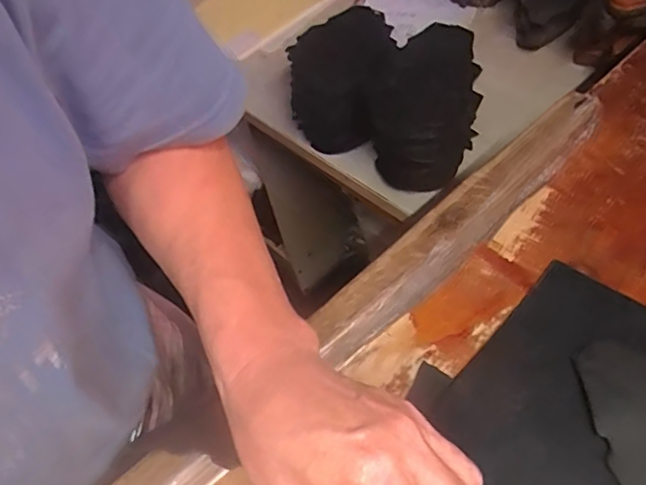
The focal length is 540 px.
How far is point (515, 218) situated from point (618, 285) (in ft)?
0.312

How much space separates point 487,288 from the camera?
396 mm

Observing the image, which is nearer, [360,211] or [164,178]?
[164,178]

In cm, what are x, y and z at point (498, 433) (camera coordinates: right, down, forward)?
(10.8, 11.7, 32.0)

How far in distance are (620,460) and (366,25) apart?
2.199ft

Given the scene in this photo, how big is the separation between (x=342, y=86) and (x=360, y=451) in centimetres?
53.0

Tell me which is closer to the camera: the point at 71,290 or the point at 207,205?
the point at 71,290

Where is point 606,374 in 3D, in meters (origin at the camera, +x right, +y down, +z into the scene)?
(0.180, 0.084, 0.325)

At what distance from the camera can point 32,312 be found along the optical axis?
0.247 meters

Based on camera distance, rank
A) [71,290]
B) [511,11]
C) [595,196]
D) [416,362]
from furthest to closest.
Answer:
[511,11] → [595,196] → [416,362] → [71,290]

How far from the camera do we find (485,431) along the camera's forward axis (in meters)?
0.322

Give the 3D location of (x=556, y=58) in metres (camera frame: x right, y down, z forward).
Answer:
(0.380, -0.299, 0.845)

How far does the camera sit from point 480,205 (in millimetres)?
413

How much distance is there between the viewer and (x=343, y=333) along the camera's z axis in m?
0.371

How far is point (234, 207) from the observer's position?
13.52 inches

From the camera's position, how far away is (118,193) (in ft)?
1.160

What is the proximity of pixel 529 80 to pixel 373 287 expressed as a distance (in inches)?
23.81

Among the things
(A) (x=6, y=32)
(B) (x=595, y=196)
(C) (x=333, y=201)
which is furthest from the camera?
(C) (x=333, y=201)

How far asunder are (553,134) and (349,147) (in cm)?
33.2

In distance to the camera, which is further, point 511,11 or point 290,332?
point 511,11

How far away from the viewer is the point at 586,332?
345 mm

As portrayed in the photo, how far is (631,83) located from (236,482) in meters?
0.490

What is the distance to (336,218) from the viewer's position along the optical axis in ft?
4.495
